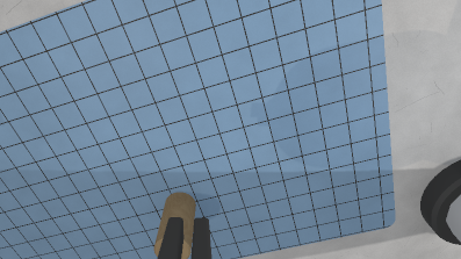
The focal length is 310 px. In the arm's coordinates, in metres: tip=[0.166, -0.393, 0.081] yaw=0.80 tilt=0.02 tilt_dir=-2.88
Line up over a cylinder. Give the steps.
Cylinder: pixel (178, 208)
Going straight down, the gripper lands at: (202, 122)
Offset right in the image ≈ -0.019 m
Offset up in the image ≈ -0.070 m
Image right, in the arm's axes = (cos(yaw), sin(yaw)) = (cos(0.80), sin(0.80)) = (0.697, 0.717)
Image up, in the arm's axes = (-sin(yaw), cos(yaw)) = (-0.717, 0.697)
Move = offset right · image right + offset up · image up = -0.019 · (0.697, 0.717) + (-0.070) · (-0.717, 0.697) = (0.037, -0.062) m
Target = tip + move = (0.166, -0.393) + (0.037, -0.062) = (0.203, -0.455) m
Length of the move = √(0.037² + (-0.062)²) = 0.072 m
Lined up already (within 0.02 m)? 0.072 ≥ 0.02, so no
